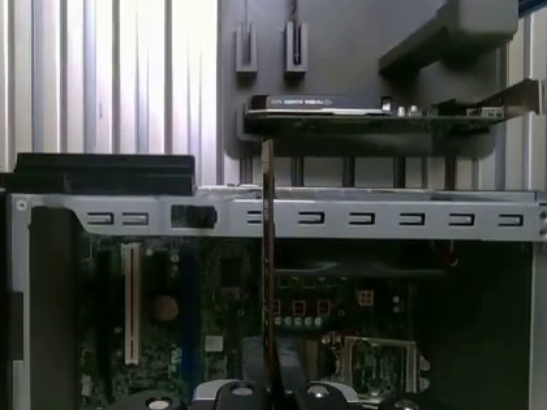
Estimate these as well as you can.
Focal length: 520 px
(1) How far away does the point at column 546, row 100 sit from the point where this was shot, in metres? Roughly is fine.
Solution: The point at column 546, row 100 lies at roughly 0.28 m from the camera.
(2) Tell me the distance between the camera and the point at column 158, row 385. In metres, please. Roughly is fine.
Solution: The point at column 158, row 385 appears at a camera distance of 0.38 m.
(3) Estimate depth: the point at column 3, row 290. In metres, please. Roughly is fine.
Solution: The point at column 3, row 290 appears at a camera distance of 0.22 m.
(4) Find the real distance, not the image one, between the point at column 296, row 337 and the point at column 3, row 290. In metres, please. Roughly is fine.
Solution: The real-world distance between the point at column 296, row 337 and the point at column 3, row 290 is approximately 0.22 m.
(5) Which is farther away in this picture, the point at column 123, row 358 or the point at column 530, row 268?
Solution: Of the point at column 123, row 358 and the point at column 530, row 268, the camera is farther from the point at column 123, row 358.
(6) Depth estimate for the point at column 296, row 337, please. In metres, please. Roughly is fine.
Solution: The distance from the camera to the point at column 296, row 337 is 0.39 m.
(7) Let me know whether the point at column 317, row 352 is farther from the camera than 0.7 m. Answer yes or no.
Solution: no
